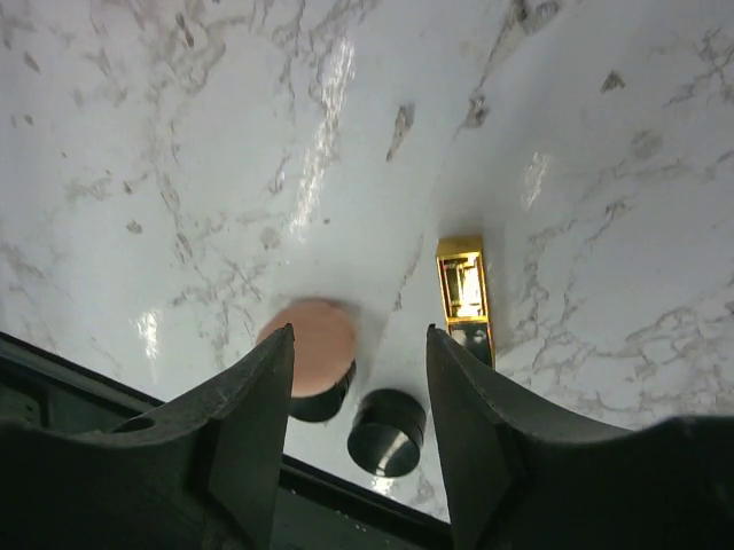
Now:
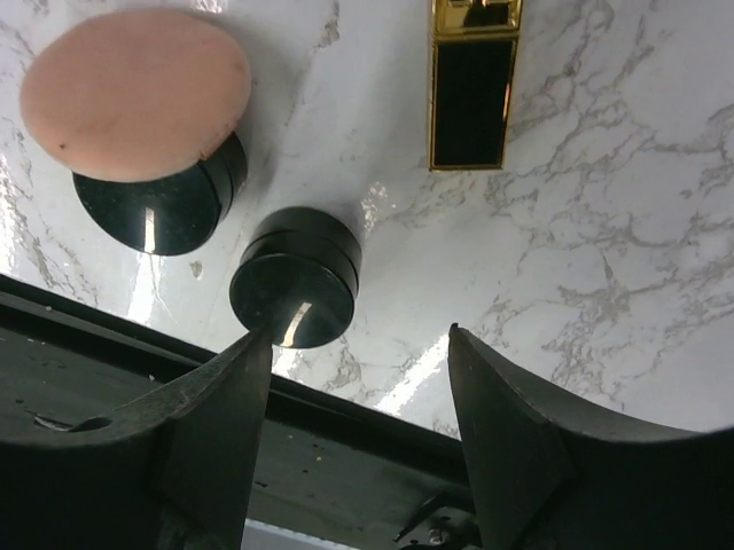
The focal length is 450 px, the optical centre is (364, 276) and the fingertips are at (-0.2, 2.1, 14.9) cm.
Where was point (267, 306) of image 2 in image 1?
[367, 452]
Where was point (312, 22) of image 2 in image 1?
[388, 301]
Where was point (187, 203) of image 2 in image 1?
[327, 401]
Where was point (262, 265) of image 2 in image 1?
[363, 430]
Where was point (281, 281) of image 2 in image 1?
[375, 438]
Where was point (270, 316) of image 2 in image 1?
[369, 458]
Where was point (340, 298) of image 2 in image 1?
[409, 447]
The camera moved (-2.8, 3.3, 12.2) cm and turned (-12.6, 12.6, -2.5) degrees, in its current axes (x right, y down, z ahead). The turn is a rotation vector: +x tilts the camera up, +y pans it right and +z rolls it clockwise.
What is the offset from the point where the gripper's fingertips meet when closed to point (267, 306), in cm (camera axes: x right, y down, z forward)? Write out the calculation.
Same point in image 1: (367, 452)
Lens distortion: small
With the camera's turn undone = (367, 452) rotated by (12.6, -12.6, 2.5) degrees = (264, 346)
Disparity in y = 346 - 306 = 40 px
Pixels from centre = 346 - 276 = 70 px
Depth = (focal length · move down - pixels from centre · move ahead) / disparity = (450 · 3.3 - 70 · 12.2) / 40 = (1485 - 854) / 40 = 631 / 40 = 15.8 cm
Right of the camera = (x - centre x) · depth / focal length = (267 - 364) · 15.8 / 450 = -3.4 cm
Down from the camera = (y - centre y) · depth / focal length = (306 - 276) · 15.8 / 450 = 1.1 cm
From the fingertips = (right, down, depth) - fingertips = (-3.4, 1.1, 15.8) - (-0.2, 2.1, 14.9) = (-3.2, -1.0, 0.9) cm
Between the fingers? maybe
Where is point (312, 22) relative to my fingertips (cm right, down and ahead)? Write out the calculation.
Same point in image 1: (388, 301)
Lens distortion: small
With the camera's turn undone = (388, 301) rotated by (12.6, -12.6, 2.5) degrees = (289, 199)
Disparity in y = 199 - 22 = 177 px
Pixels from centre = 199 - 276 = -77 px
Depth = (focal length · move down - pixels from centre · move ahead) / disparity = (450 · 3.3 - (-77) · 12.2) / 177 = (1485 - (-939.4)) / 177 = 2424.4 / 177 = 13.7 cm
Right of the camera = (x - centre x) · depth / focal length = (312 - 364) · 13.7 / 450 = -1.6 cm
Down from the camera = (y - centre y) · depth / focal length = (22 - 276) · 13.7 / 450 = -7.7 cm
From the fingertips = (right, down, depth) - fingertips = (-1.6, -7.7, 13.7) - (-0.2, 2.1, 14.9) = (-1.4, -9.8, -1.2) cm
Between the fingers? no
